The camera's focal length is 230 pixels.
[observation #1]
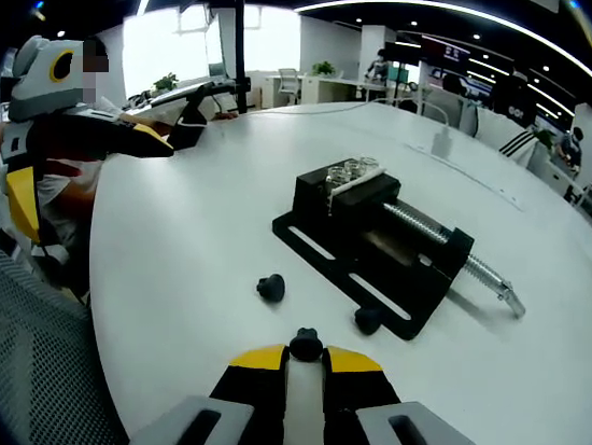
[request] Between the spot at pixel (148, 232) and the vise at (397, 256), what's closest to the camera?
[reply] It's the vise at (397, 256).
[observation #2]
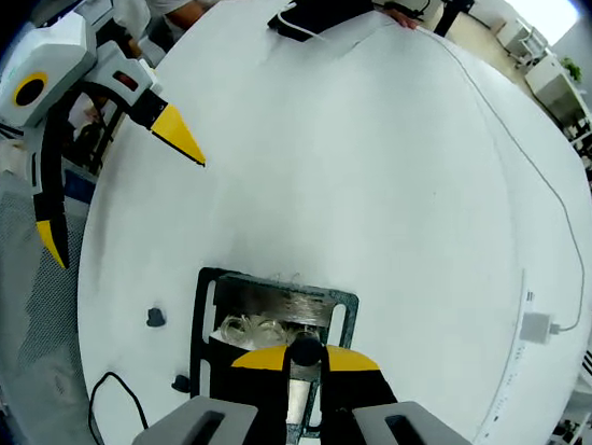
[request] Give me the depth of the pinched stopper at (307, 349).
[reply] About 112 mm.
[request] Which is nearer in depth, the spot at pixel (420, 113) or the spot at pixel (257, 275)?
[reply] The closer one is the spot at pixel (257, 275).
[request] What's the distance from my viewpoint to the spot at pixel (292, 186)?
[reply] I'd estimate 201 mm.
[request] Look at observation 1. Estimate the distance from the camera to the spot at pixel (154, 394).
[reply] About 88 mm from the camera.
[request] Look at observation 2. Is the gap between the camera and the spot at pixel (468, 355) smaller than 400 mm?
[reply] yep
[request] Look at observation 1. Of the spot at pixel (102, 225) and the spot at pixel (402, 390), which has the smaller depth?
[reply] The spot at pixel (402, 390) is in front.
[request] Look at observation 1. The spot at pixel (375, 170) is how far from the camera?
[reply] The depth is 201 mm.
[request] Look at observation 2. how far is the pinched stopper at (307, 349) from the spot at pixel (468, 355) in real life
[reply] About 208 mm apart.
